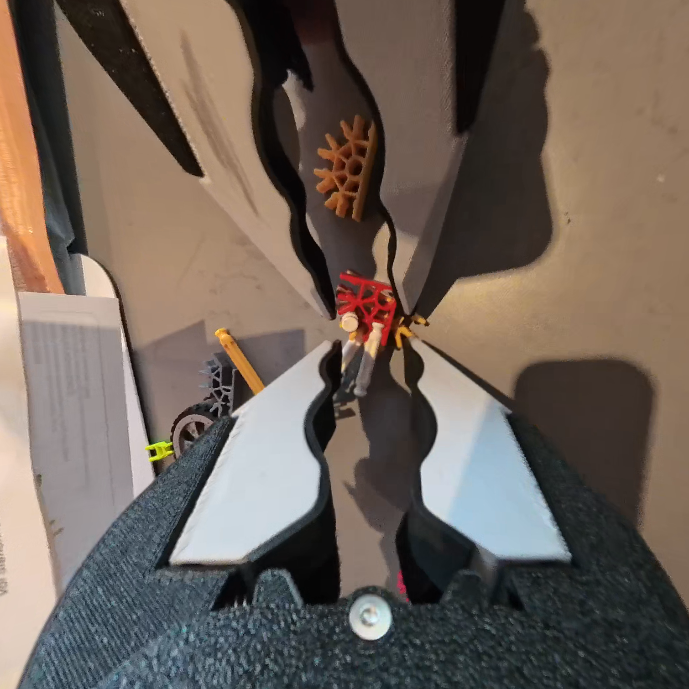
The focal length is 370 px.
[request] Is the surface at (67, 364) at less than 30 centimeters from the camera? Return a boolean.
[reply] true
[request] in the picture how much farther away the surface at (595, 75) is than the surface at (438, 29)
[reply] 4.3 centimeters
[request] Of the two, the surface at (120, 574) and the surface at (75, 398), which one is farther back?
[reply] the surface at (75, 398)
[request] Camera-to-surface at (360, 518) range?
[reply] 17.6 centimeters
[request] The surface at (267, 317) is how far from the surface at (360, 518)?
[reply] 11.1 centimeters
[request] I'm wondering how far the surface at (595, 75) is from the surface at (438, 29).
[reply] 8.2 centimeters
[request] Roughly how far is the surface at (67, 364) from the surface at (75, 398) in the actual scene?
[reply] 1.4 centimeters
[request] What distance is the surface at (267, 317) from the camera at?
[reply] 19.1 centimeters
